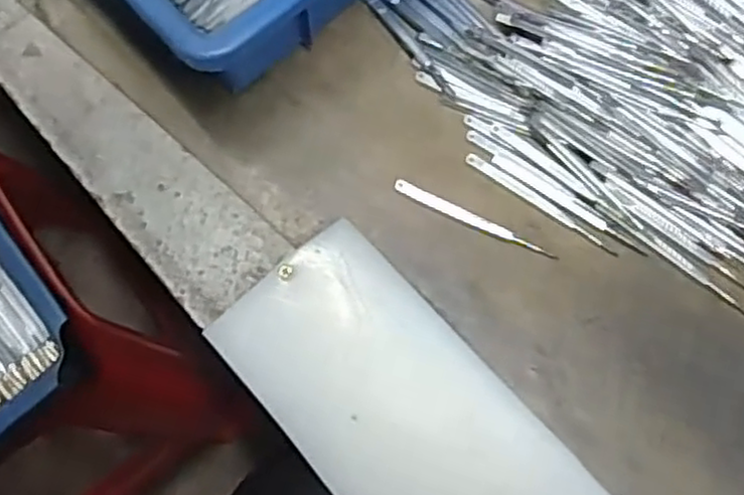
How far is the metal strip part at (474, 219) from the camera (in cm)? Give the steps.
Opposite edges: (393, 184), (550, 257)
Physical size ≈ 9.4 cm
Apparent size = √((550 − 393)² + (257 − 184)²) = 173 px
Focal length ≈ 730 px
Depth = focal length × physical size / apparent size = 730 × 9.4 / 173 = 39.7 cm
